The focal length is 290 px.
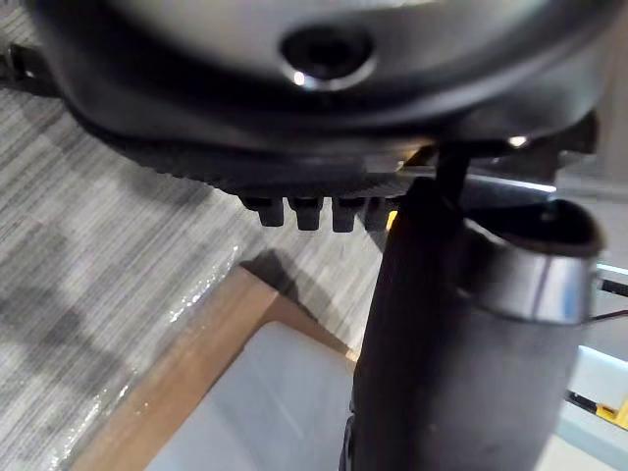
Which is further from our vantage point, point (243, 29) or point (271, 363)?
point (271, 363)

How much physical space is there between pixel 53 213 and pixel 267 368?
0.448 meters

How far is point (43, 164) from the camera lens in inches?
18.49

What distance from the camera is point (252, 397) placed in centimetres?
49.1

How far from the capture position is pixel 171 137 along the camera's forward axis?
0.164ft

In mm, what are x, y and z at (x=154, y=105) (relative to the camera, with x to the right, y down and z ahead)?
(-26, -22, 45)

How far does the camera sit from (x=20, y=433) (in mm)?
531

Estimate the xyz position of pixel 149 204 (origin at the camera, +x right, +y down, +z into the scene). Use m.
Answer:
(-0.350, -0.092, 0.579)

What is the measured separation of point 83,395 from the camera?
1.942 ft

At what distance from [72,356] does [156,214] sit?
0.315 metres

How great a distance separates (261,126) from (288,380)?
47.8 cm

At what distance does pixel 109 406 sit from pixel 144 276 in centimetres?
29.9

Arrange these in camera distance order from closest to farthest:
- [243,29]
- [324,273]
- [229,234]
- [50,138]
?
[243,29], [50,138], [229,234], [324,273]

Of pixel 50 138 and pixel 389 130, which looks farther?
pixel 50 138

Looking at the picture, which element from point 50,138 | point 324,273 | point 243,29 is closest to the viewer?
point 243,29

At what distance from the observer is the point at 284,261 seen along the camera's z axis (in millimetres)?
832

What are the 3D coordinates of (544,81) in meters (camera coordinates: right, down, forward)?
(0.030, -0.024, 0.041)

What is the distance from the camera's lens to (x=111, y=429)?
2.110ft

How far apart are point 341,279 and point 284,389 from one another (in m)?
0.589

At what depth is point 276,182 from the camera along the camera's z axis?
7.2 cm

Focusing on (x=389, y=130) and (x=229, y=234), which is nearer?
(x=389, y=130)

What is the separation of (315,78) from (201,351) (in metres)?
0.701

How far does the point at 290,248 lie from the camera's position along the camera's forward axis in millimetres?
836
